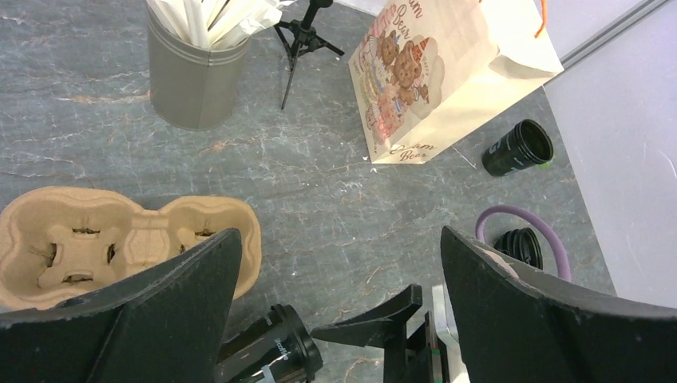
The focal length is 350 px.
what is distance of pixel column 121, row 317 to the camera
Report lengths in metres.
About 0.069 metres
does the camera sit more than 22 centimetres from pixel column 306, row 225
Yes
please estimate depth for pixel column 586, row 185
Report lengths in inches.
About 33.7 inches
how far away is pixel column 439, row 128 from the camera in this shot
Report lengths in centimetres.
About 49.6 centimetres
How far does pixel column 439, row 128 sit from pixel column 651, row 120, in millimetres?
About 603 millimetres
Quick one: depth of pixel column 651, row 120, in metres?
About 0.754 metres
